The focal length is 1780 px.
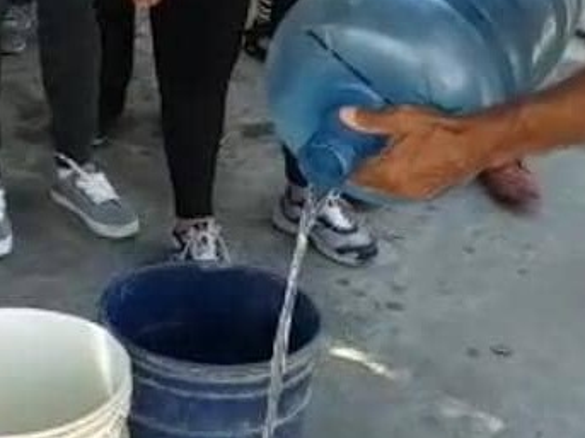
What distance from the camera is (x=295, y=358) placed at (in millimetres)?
2166

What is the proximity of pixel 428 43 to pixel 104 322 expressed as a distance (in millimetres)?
536

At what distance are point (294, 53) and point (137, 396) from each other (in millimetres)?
472

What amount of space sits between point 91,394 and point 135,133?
1.79 metres

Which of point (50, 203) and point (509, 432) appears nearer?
point (509, 432)

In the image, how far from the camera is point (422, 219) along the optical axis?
3708 millimetres

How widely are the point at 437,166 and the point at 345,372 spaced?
1.22 meters

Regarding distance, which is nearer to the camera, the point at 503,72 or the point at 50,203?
the point at 503,72

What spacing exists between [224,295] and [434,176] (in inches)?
18.1

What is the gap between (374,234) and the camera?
11.9 feet

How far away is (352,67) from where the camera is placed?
218cm

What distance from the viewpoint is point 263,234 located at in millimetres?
3554

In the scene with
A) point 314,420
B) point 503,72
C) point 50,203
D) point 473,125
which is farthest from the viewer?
point 50,203

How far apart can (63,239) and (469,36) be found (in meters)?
1.36

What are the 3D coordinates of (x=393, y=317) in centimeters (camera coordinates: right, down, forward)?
(19, 19, 333)

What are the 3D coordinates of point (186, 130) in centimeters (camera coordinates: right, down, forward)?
(-19, -16, 325)

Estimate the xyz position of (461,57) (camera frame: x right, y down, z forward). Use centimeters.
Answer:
(21, -21, 226)

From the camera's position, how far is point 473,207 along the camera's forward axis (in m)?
3.78

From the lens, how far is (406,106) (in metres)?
2.00

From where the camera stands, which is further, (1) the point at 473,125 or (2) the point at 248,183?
(2) the point at 248,183

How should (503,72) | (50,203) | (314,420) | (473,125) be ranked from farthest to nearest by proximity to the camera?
(50,203), (314,420), (503,72), (473,125)

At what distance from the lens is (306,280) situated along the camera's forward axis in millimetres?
3420

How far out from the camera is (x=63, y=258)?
3.37 metres
